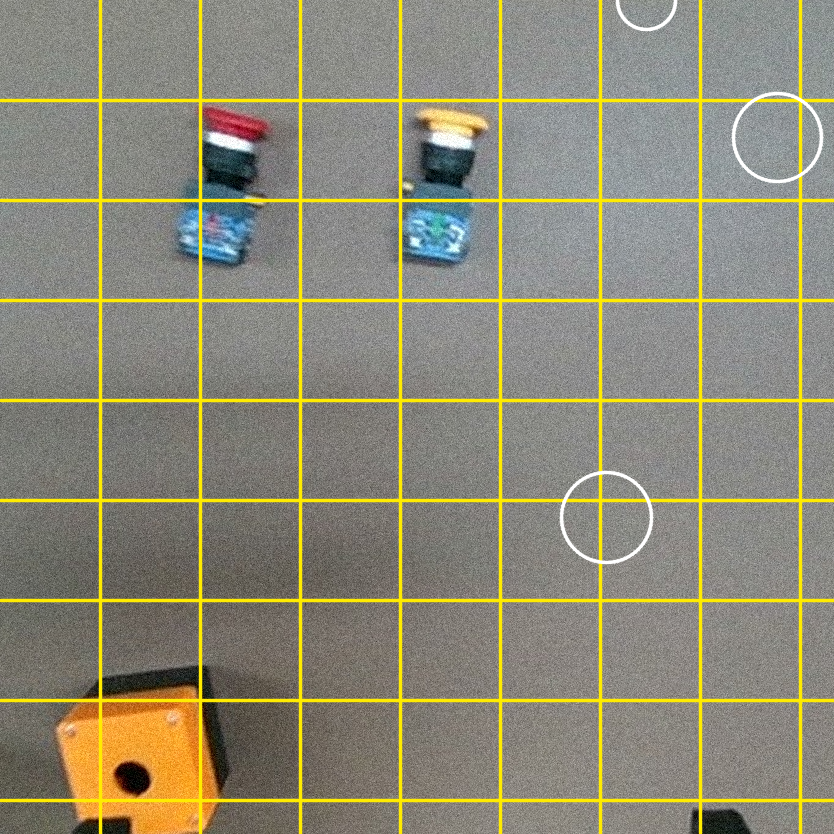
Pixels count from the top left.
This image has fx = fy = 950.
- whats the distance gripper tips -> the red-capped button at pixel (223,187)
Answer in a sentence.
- Measured at the fingertips, my distance to the red-capped button at pixel (223,187) is 41.9 centimeters.
